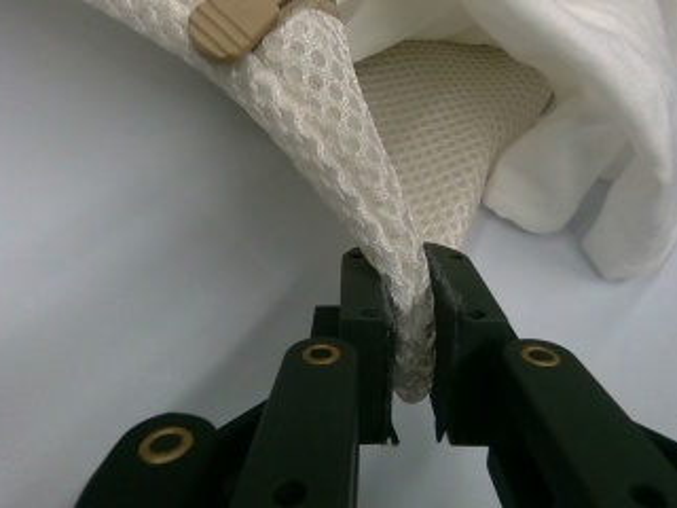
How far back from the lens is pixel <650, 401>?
About 15.5 centimetres.
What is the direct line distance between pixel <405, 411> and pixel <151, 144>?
About 13.4 centimetres.
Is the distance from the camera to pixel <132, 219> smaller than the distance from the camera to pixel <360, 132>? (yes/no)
No.
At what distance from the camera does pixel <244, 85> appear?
About 8.2 centimetres.
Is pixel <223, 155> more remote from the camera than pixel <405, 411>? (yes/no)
Yes.
